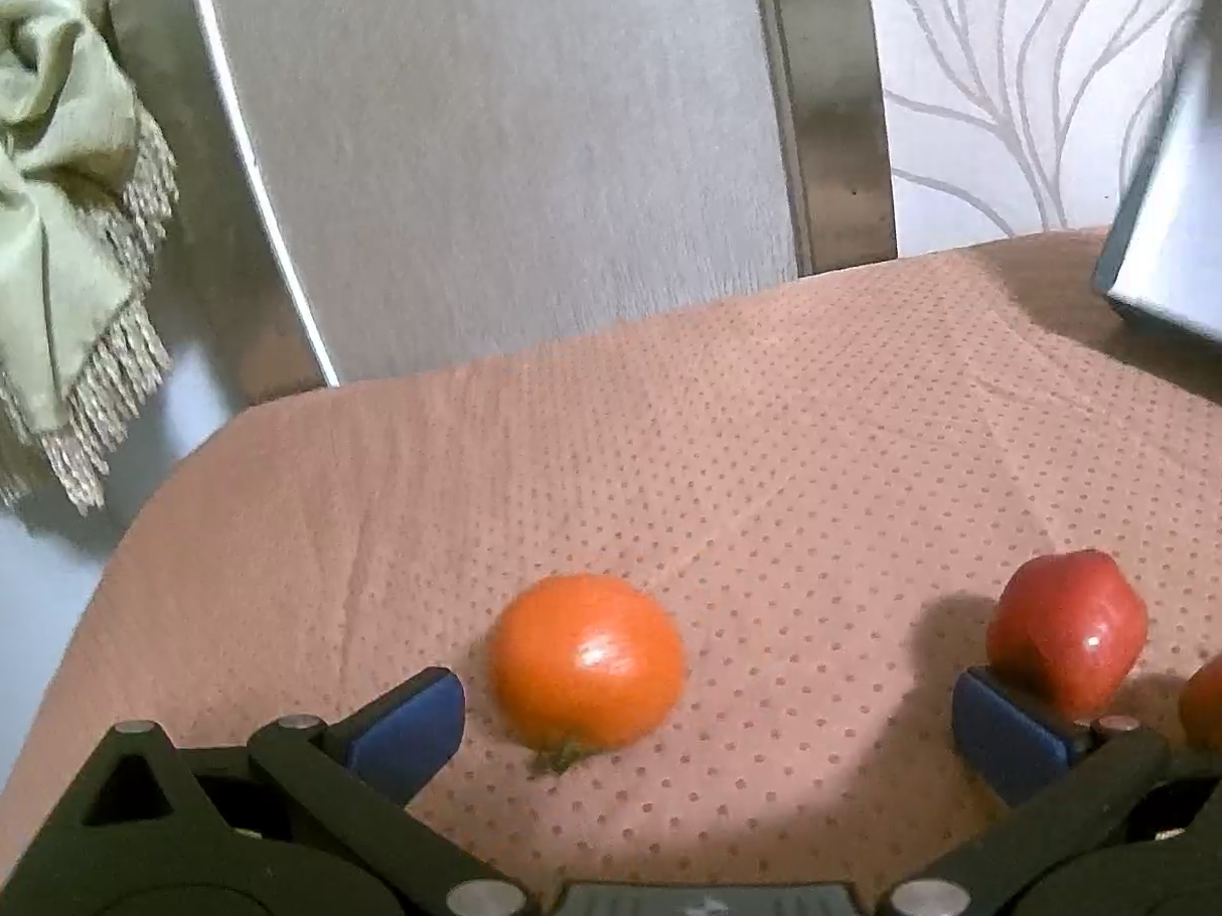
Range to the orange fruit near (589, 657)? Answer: approx. 0.141 meters
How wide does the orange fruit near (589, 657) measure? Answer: approx. 0.040 meters
